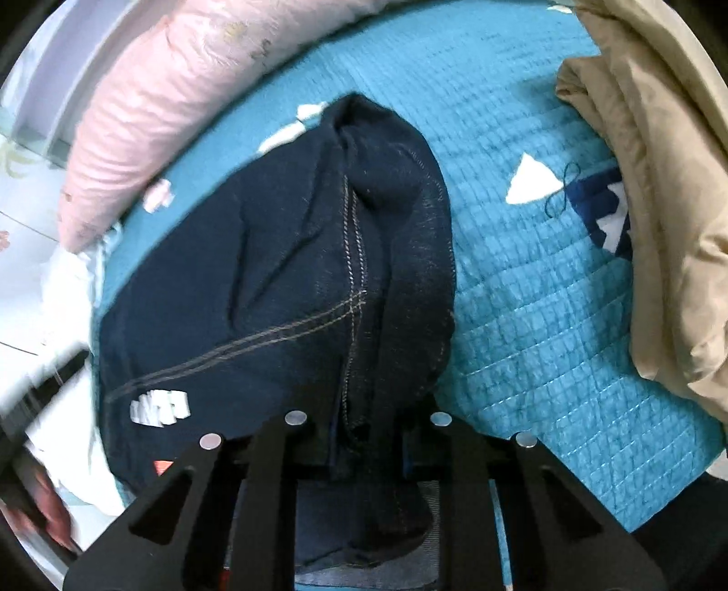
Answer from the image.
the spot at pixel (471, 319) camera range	5 inches
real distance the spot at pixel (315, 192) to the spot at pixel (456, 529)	7 inches
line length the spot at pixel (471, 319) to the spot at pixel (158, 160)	20 inches
